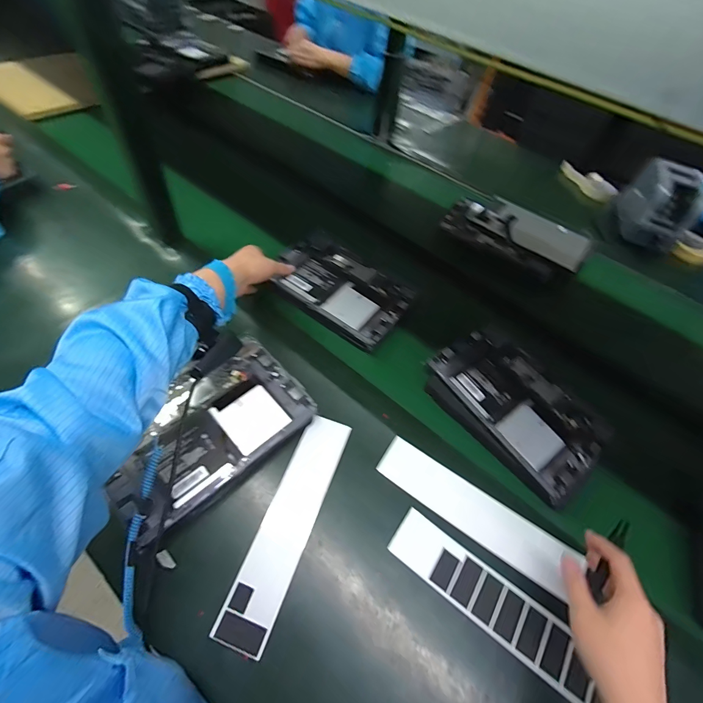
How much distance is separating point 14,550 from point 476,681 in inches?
16.94

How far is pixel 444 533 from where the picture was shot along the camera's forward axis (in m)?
0.445

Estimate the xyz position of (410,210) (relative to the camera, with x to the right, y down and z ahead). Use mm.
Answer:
(223, -528, 1334)

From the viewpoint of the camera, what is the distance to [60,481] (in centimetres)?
24.5

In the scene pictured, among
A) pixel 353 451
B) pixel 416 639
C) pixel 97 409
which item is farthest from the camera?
pixel 353 451

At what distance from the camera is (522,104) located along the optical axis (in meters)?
2.261

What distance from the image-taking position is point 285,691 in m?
0.356

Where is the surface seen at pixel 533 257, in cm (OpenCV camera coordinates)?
(38.7, -20.0, 75.8)

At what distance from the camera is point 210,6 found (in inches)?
73.59

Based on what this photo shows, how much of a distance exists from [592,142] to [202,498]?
2753mm

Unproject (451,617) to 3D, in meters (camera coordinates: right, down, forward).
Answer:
(0.112, 0.298, 0.399)

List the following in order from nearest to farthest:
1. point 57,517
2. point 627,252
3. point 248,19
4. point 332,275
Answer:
point 57,517
point 332,275
point 627,252
point 248,19

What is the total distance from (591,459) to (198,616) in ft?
1.749

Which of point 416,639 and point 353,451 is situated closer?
point 416,639

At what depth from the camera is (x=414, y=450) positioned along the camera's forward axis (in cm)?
49.7

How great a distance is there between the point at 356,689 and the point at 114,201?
2.813ft

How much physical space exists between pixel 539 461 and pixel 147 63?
1393 millimetres

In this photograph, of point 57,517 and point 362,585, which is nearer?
point 57,517

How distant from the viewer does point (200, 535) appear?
1.394 feet

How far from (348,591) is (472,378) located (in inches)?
13.28

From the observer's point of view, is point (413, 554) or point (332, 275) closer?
point (413, 554)

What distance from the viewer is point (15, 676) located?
173 mm

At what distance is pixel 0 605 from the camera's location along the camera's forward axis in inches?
7.54
